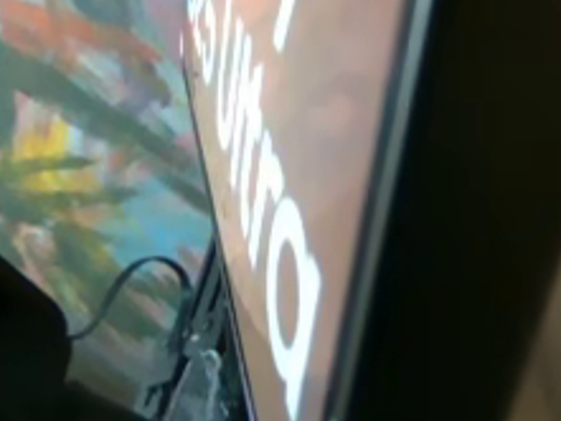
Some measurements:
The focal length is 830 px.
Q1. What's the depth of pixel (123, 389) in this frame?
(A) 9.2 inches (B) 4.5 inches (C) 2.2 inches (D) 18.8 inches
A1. D

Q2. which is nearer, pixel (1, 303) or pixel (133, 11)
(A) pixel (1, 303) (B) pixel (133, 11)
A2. A

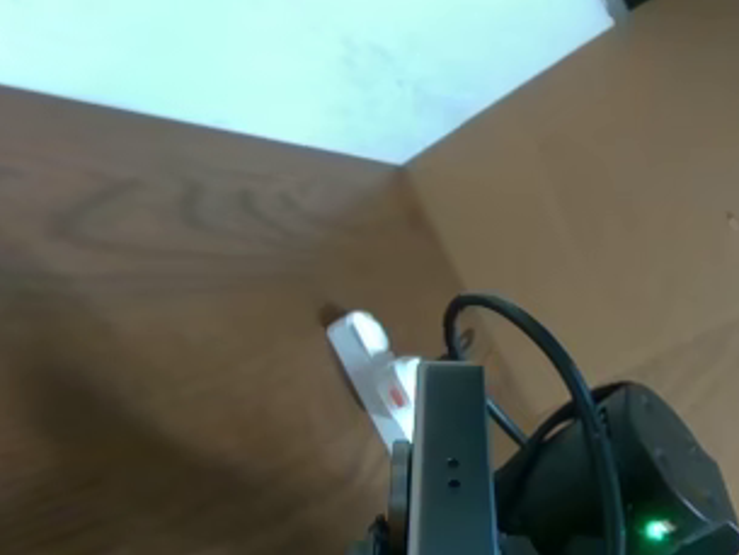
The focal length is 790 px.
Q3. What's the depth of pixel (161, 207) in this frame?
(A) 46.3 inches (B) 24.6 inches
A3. B

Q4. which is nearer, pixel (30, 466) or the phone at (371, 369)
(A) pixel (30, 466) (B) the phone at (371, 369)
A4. A

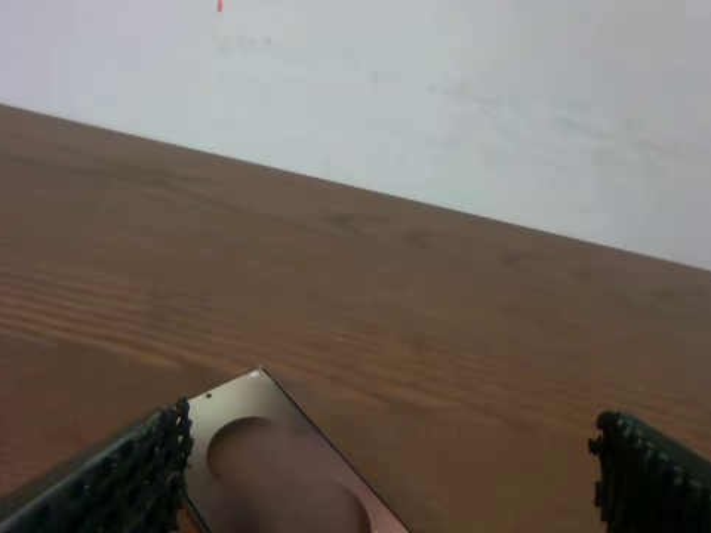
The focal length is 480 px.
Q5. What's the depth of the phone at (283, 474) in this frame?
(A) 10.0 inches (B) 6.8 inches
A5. A

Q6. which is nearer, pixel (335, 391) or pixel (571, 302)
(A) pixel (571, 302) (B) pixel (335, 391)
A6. B

